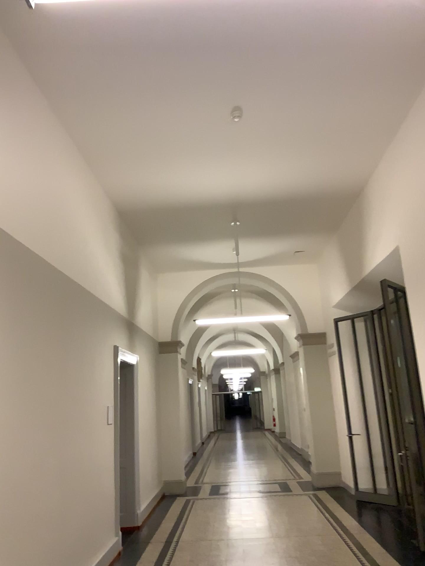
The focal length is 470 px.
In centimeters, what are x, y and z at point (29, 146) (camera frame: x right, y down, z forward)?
(-148, -106, 382)

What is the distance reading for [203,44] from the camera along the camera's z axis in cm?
378

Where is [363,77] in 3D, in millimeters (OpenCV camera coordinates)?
(1383, -1824, 4301)

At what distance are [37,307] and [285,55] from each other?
293 cm

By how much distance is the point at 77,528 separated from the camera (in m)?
4.38

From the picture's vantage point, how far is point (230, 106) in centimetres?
462

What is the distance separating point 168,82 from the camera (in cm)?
420

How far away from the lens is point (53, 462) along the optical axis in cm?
391

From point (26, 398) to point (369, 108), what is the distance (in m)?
4.16

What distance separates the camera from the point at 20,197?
3.62 meters

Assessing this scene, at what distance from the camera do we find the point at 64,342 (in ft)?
14.3

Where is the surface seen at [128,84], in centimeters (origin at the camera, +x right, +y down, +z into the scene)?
(-74, -172, 419)

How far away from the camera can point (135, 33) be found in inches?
143

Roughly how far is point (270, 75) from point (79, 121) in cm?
192

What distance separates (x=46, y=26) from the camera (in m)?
3.54
